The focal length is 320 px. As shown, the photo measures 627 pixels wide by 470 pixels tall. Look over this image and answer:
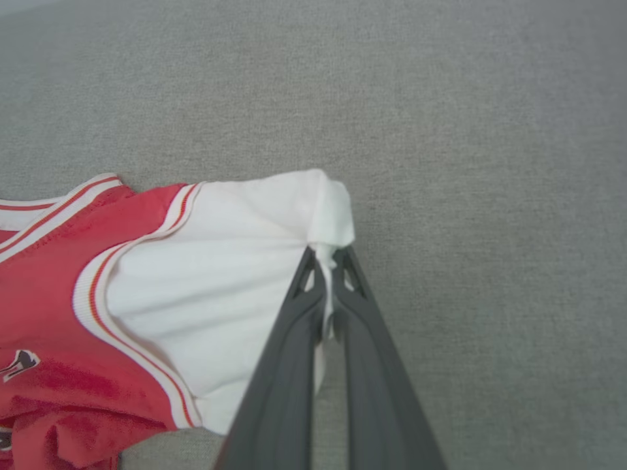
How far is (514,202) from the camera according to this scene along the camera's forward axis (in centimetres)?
17.6

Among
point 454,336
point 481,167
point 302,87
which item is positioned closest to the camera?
point 454,336

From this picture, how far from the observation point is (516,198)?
177 millimetres

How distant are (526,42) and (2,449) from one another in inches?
16.05

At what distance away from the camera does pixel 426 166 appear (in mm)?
189

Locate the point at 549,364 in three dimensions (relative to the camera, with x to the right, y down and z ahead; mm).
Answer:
(118, 65, 151)

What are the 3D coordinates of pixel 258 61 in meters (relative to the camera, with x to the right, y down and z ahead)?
(-0.041, -0.130, 0.236)

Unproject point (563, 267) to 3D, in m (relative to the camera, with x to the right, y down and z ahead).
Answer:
(0.134, 0.018, 0.162)

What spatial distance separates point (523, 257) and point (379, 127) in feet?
0.373

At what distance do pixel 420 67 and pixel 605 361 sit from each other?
20.5cm

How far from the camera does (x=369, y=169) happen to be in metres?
0.192

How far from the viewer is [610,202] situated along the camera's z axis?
16.9 cm

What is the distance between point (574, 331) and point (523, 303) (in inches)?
1.10

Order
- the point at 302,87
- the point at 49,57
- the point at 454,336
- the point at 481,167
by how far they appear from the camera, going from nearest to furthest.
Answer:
the point at 454,336 < the point at 481,167 < the point at 302,87 < the point at 49,57

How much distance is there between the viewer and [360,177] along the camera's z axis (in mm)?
191

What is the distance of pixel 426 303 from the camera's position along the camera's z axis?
16.6 centimetres

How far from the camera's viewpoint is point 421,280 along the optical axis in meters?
0.170

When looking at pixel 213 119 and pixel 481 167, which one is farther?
pixel 213 119

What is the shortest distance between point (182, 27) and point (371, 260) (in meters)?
0.257

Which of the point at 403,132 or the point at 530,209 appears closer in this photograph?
the point at 530,209

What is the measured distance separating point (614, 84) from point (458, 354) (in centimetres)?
20.8

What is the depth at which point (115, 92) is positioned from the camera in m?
0.247
